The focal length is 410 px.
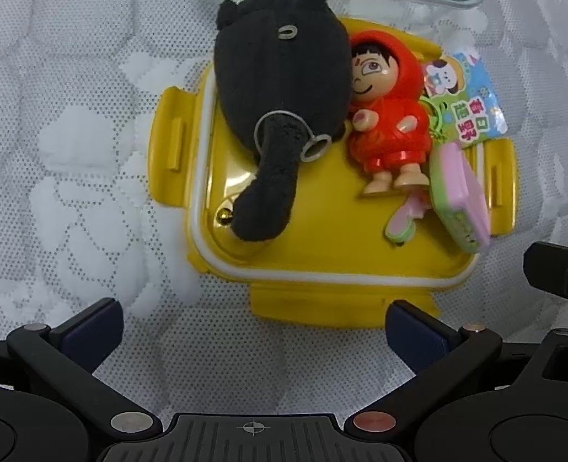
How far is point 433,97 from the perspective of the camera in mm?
260

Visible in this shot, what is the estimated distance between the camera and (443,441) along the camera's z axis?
0.057 metres

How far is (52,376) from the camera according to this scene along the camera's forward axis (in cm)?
7.0

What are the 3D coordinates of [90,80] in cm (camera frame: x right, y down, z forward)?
(-11.8, -9.1, 22.1)

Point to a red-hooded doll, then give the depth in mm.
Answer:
(390, 115), 209 mm

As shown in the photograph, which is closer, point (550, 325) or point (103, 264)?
point (103, 264)

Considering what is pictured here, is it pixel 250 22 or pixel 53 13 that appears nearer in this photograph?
pixel 250 22

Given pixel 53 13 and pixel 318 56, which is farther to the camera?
pixel 53 13

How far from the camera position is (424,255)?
10.12 inches

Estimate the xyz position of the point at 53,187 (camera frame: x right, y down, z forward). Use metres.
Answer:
(-0.136, -0.024, 0.216)

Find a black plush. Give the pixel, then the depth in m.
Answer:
(280, 93), 0.175 m

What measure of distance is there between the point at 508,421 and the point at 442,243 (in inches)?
8.38

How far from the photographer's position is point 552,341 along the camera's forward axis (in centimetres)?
8.3

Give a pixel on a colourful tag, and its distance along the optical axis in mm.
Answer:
(467, 98), 260 mm

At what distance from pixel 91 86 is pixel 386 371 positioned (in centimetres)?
26.1

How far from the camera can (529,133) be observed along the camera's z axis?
11.31 inches

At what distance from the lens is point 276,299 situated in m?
0.234

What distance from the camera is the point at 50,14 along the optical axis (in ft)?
0.711

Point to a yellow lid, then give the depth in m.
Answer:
(324,236), 0.245 m

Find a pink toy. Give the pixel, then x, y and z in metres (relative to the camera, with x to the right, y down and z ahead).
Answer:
(456,192), at (0.093, -0.019, 0.207)

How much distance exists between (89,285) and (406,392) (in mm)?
199
